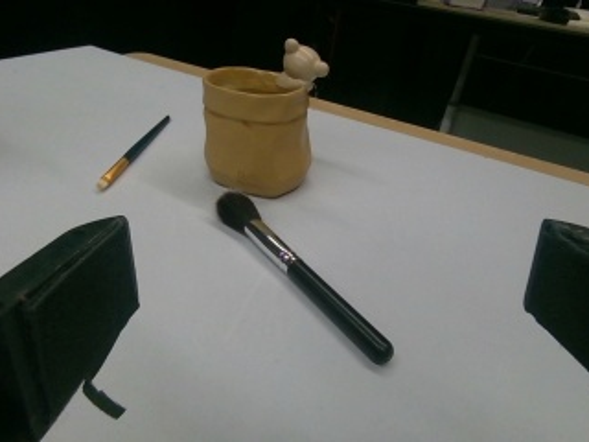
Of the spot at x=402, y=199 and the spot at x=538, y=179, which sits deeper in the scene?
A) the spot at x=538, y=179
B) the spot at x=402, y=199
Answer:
A
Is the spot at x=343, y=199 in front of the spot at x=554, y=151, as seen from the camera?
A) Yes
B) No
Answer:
A
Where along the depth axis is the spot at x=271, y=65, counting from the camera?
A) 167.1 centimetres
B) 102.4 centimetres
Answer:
A
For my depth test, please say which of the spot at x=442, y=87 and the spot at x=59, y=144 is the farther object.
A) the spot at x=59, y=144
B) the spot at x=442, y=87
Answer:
B
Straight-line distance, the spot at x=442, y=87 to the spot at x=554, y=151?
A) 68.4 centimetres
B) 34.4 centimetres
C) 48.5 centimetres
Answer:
C
